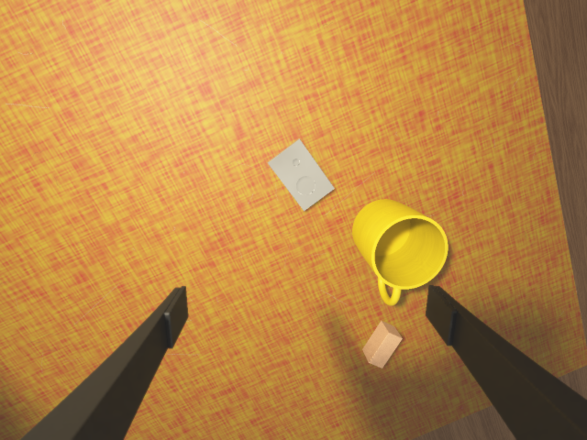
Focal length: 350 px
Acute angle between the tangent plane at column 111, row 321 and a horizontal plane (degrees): 0
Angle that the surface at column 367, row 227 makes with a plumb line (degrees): 1
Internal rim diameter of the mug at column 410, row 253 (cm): 8.5
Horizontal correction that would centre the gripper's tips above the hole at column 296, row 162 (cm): 3.9
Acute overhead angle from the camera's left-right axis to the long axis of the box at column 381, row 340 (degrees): 61
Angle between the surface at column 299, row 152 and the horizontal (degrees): 0
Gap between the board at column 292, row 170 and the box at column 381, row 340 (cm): 21.6
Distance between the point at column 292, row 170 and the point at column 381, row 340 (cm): 28.1
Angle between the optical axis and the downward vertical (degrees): 17
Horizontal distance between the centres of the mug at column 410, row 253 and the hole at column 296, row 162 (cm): 15.7
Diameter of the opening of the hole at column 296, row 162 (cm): 0.9
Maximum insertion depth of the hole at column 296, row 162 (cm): 0.3
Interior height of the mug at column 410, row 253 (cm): 9.1
